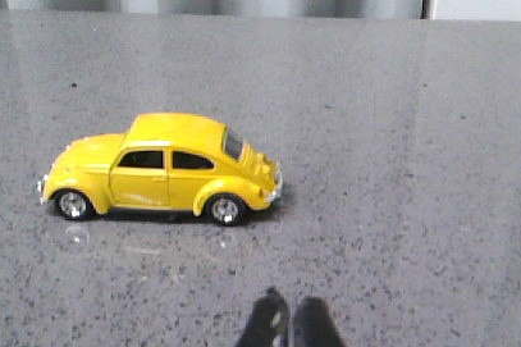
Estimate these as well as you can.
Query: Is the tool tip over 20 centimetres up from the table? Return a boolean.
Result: False.
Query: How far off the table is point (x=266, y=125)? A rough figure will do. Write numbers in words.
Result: Zero centimetres.
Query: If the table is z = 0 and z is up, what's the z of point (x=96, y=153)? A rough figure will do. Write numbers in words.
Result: Three centimetres.
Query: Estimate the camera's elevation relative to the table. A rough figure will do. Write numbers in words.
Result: Sixteen centimetres.
